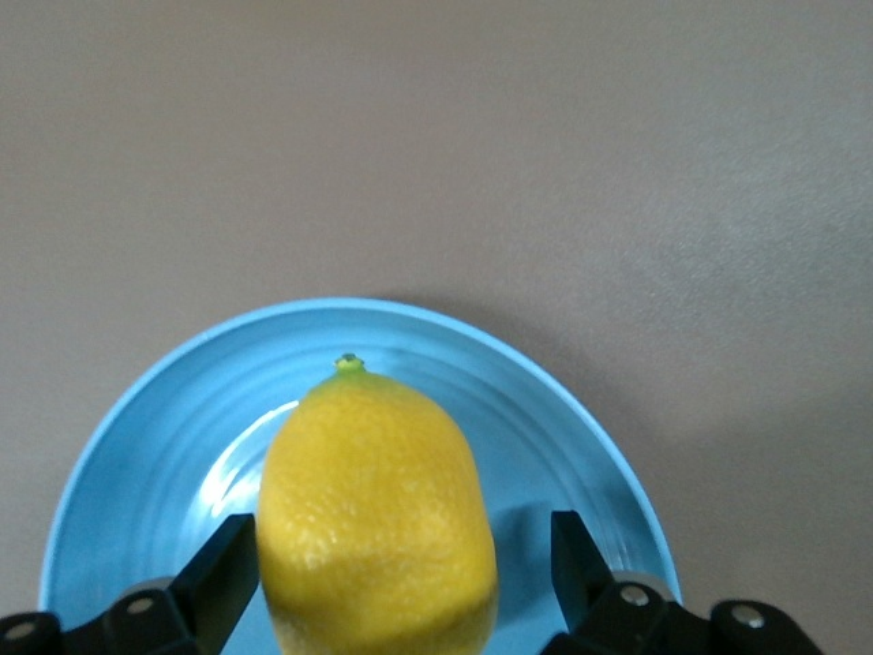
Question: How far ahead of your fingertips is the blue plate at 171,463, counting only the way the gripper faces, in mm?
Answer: 8 mm

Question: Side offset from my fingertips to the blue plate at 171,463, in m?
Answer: left by 0.076 m

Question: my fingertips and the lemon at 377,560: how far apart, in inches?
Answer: 2.0 in

